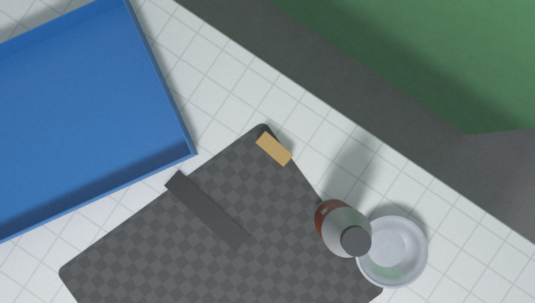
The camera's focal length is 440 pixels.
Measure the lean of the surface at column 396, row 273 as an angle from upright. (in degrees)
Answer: 50
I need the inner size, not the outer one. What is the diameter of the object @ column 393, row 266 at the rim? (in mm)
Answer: 91
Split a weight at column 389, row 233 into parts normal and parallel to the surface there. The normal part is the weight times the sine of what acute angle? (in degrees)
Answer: 90
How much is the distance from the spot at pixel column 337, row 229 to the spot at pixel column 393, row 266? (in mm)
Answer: 189
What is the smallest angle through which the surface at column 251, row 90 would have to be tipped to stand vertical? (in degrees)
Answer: 90
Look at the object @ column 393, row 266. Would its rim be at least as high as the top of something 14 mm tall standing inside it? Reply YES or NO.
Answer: YES
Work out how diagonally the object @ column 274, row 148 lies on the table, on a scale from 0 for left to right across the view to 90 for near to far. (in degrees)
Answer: 41
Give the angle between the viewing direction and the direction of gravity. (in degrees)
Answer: 1
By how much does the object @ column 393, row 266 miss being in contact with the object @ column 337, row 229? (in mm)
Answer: 9
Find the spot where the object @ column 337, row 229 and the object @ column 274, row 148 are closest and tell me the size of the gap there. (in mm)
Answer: 73
